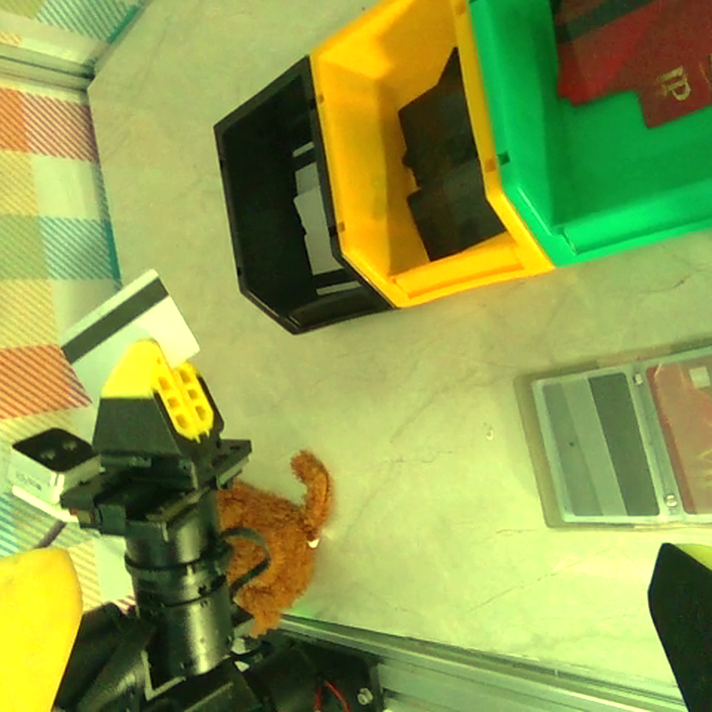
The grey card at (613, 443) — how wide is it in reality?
~0.059 metres

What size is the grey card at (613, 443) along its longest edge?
~0.089 metres

